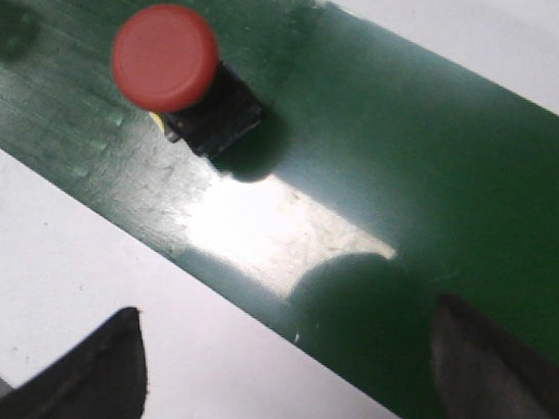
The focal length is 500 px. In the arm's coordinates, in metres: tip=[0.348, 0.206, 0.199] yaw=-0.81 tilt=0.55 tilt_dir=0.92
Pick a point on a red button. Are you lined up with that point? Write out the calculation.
Red button: pixel (165, 51)
Spot straight below the gripper: (318, 319)
Error right in the picture ≈ -0.045 m
Error up in the picture ≈ 0.093 m
Picture right, in the arm's axes = (cos(yaw), sin(yaw)) = (cos(-0.81), sin(-0.81)) = (0.689, -0.724)
Picture up, in the arm's axes = (-sin(yaw), cos(yaw)) = (0.724, 0.689)
Move = error right * picture right + error up * picture up = -0.045 * (0.689, -0.724) + 0.093 * (0.724, 0.689) = (0.036, 0.097) m
Target = tip + move = (0.348, 0.206) + (0.036, 0.097) = (0.384, 0.303) m
Length of the move = sqrt(0.036^2 + 0.097^2) = 0.103 m
Lined up (within 0.02 m)? 0.103 >= 0.02, so no
